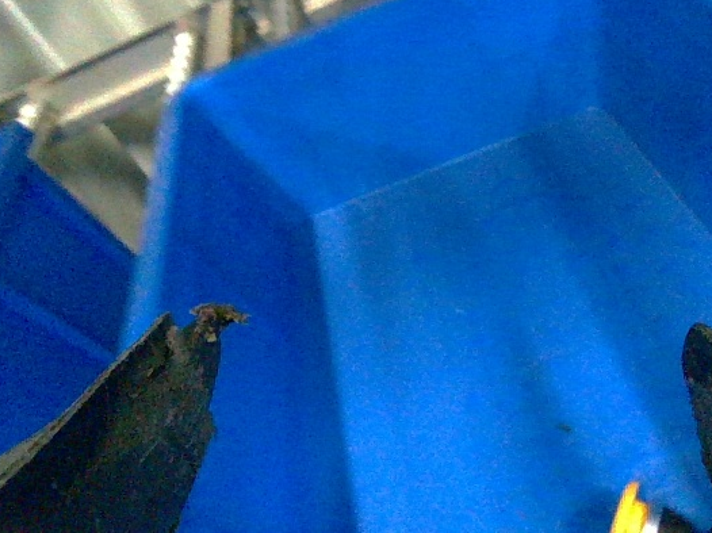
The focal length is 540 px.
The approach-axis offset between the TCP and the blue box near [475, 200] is 12.9 inches.
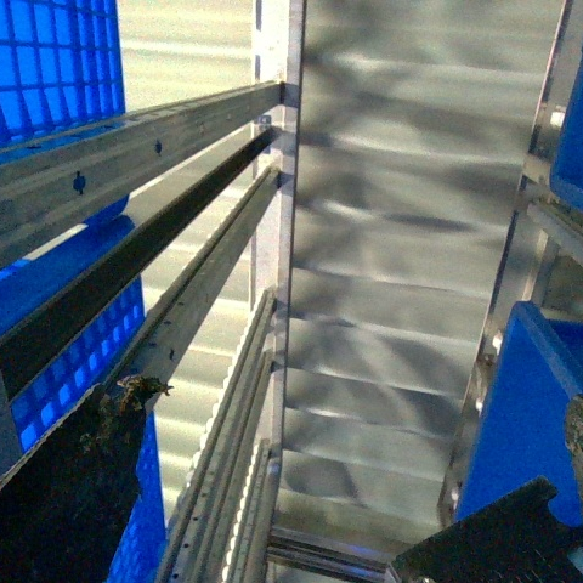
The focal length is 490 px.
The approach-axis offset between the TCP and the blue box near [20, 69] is 7.8 inches.
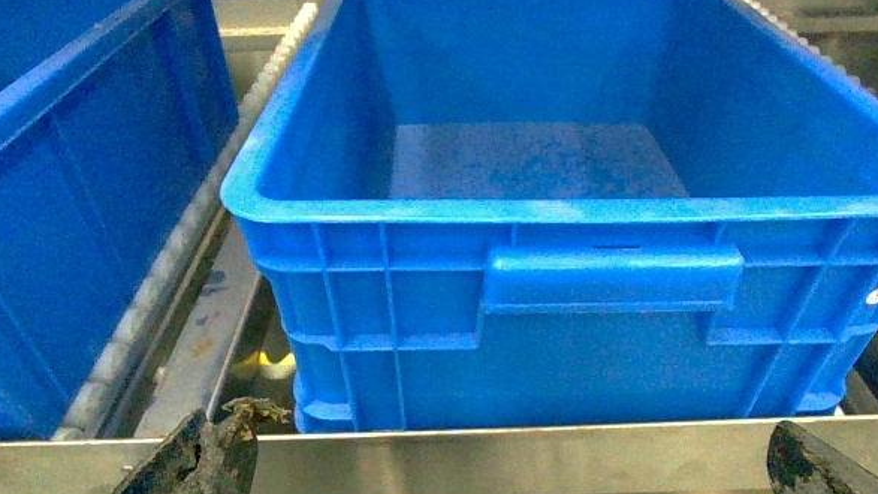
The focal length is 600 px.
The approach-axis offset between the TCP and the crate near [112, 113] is 13.5 inches.
